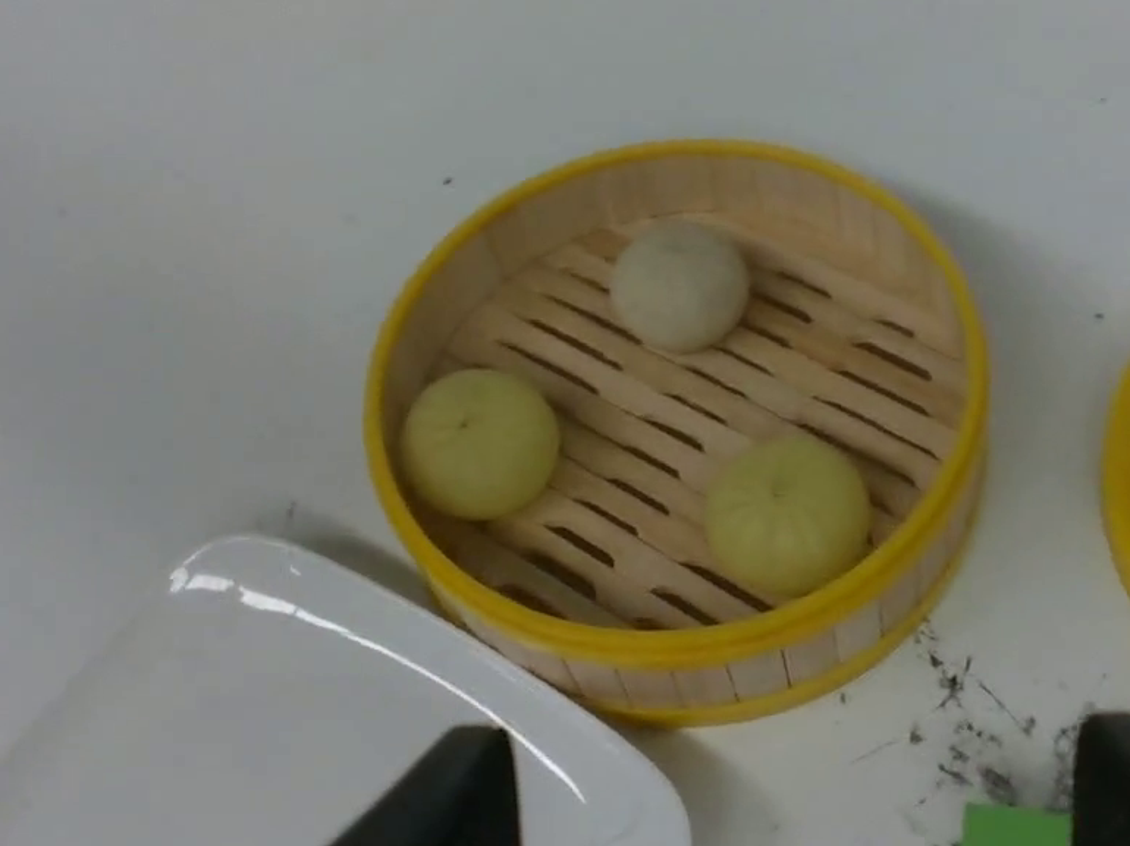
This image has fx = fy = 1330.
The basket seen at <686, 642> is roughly 0.216 m across.
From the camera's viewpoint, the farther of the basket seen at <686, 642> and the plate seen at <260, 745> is the plate.
